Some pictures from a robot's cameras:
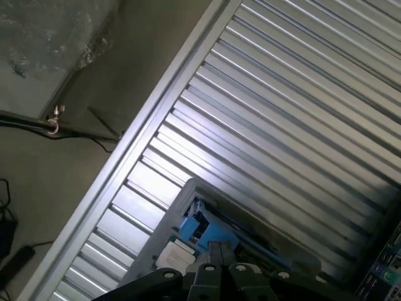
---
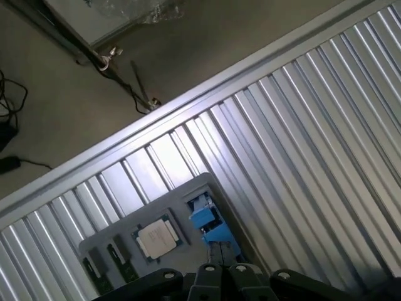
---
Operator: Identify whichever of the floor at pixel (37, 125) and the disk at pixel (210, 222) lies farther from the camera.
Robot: the floor
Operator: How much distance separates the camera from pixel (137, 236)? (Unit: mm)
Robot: 318 millimeters
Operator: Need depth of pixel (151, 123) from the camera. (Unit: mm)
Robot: 345 millimeters
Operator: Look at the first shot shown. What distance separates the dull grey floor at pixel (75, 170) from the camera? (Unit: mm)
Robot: 1167 millimeters
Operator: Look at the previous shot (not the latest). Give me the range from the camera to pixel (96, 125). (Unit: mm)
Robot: 1182 millimeters
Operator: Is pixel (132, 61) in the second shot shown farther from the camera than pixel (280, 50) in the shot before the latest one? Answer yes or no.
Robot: yes
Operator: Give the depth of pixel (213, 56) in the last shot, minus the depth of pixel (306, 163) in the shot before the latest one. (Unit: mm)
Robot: 850 millimeters
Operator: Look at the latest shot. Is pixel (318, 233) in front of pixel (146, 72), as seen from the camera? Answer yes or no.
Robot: yes
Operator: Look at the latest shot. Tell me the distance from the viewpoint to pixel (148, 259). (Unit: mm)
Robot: 321 millimeters
